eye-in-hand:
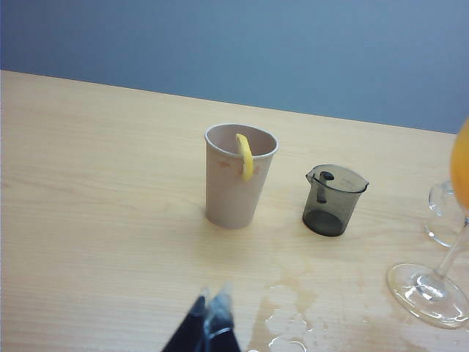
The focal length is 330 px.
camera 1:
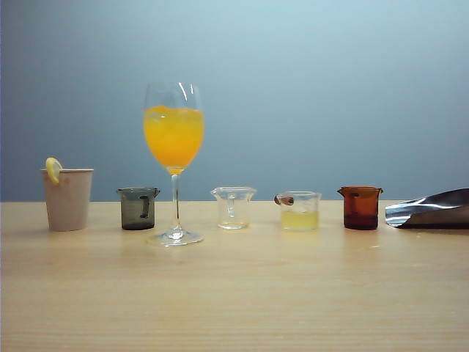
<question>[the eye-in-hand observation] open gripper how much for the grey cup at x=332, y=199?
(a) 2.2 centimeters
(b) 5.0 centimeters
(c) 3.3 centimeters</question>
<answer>b</answer>
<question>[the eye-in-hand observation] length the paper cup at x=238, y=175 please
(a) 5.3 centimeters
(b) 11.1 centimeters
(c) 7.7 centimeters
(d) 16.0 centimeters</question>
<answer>b</answer>
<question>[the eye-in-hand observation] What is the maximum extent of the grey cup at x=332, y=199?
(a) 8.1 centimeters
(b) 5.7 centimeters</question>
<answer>a</answer>
